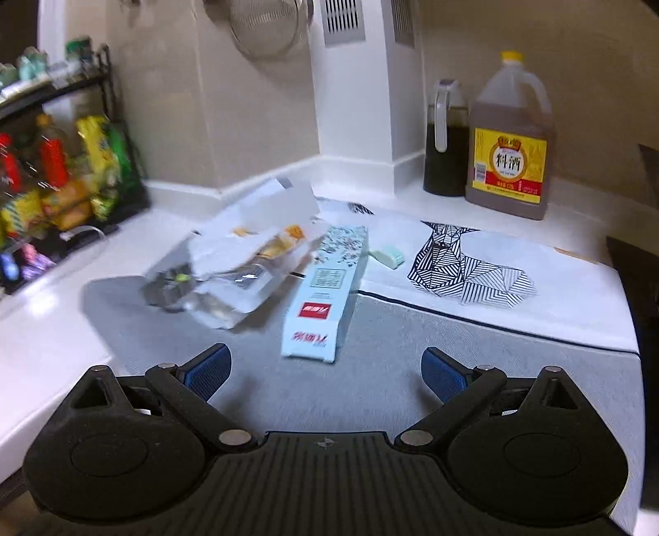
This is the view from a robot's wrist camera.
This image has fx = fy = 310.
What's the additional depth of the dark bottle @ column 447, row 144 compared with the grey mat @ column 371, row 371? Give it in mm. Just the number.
236
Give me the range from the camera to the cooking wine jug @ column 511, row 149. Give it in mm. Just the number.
361
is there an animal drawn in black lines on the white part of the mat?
yes, there is
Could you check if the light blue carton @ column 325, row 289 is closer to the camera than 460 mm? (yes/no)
Yes
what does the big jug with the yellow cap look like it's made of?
clear plastic
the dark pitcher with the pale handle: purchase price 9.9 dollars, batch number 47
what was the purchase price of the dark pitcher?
9.9 dollars
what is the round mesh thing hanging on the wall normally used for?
straining or sifting food
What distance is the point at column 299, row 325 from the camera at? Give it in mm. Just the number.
210
